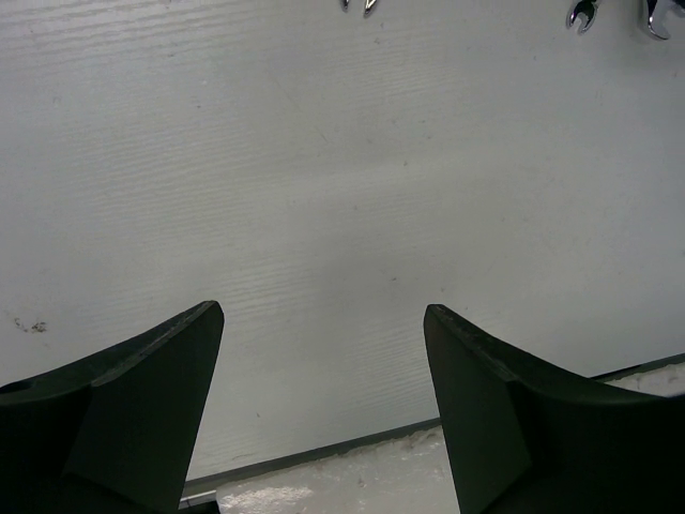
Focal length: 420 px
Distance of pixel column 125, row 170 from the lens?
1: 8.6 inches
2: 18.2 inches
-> 1
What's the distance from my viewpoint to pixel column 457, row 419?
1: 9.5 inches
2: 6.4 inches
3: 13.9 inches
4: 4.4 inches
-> 4
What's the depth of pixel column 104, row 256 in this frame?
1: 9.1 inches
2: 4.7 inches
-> 1
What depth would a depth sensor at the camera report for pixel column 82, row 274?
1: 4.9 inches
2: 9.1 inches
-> 2
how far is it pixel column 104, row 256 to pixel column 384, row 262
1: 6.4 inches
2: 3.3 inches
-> 1
